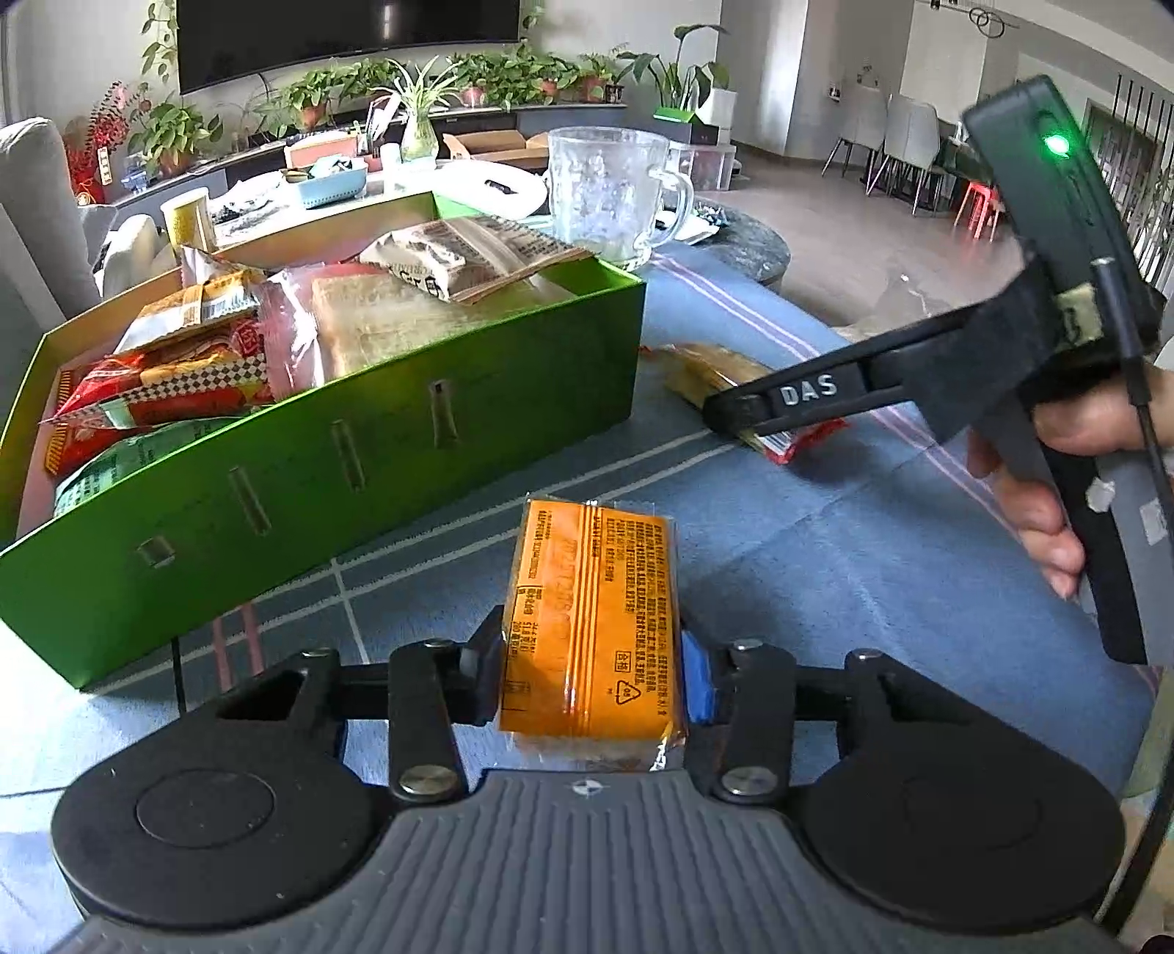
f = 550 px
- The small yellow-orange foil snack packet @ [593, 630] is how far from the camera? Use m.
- approx. 0.128 m
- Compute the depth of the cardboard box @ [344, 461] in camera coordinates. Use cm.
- approx. 16.7 cm
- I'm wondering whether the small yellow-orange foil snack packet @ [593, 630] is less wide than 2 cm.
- no
